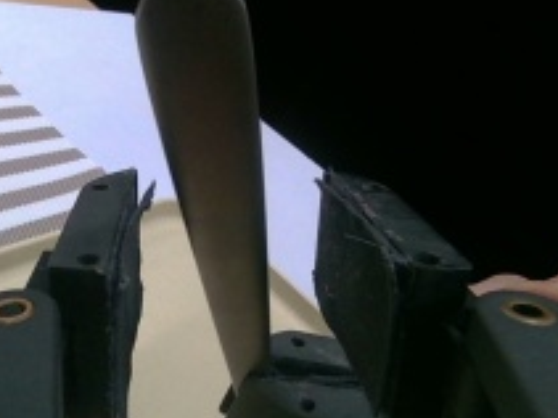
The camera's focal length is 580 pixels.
Along the camera's viewing axis, point column 46, row 228 is 27.4 cm out.
Comparing point column 33, row 302 with point column 75, row 72, the object at greater depth is point column 75, row 72.
The estimated depth of point column 43, row 318 from the camera is 6.6 cm.
From the lens, point column 279, row 398 is about 11.3 cm away.
